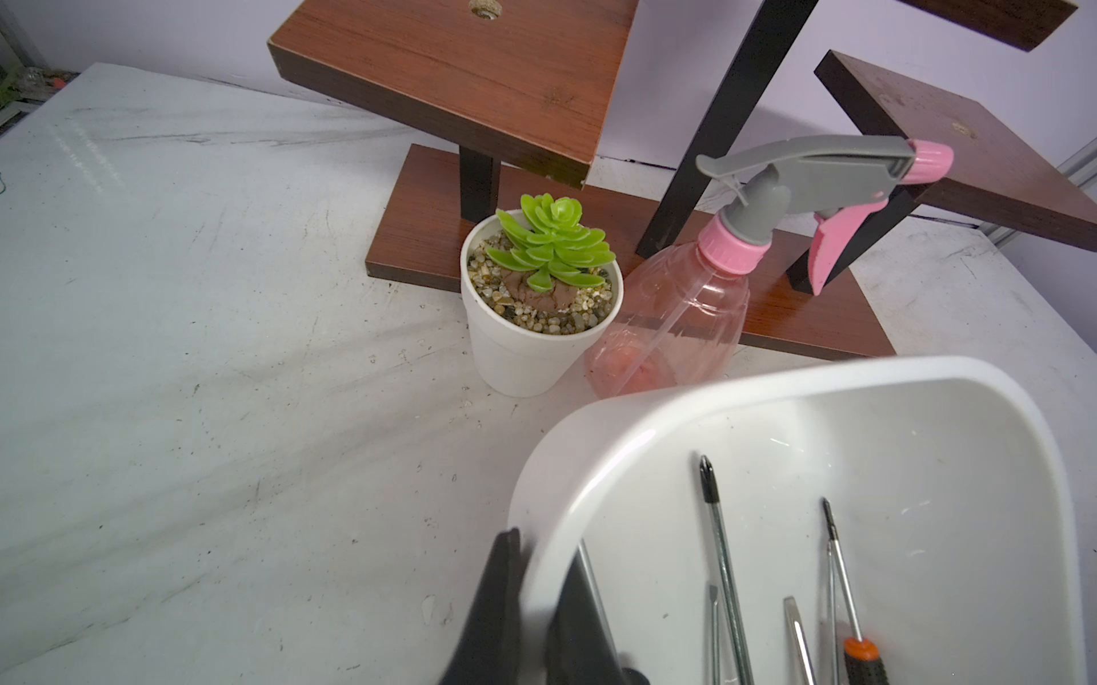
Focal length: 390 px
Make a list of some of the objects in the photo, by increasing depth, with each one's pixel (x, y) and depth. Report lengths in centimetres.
- screwdriver: [708, 479], 16.1 cm
- brown wooden shelf: [529, 88], 18.7 cm
- potted green succulent: [540, 286], 20.3 cm
- pink spray bottle: [680, 319], 21.9 cm
- brown wooden shelf: [420, 236], 30.9 cm

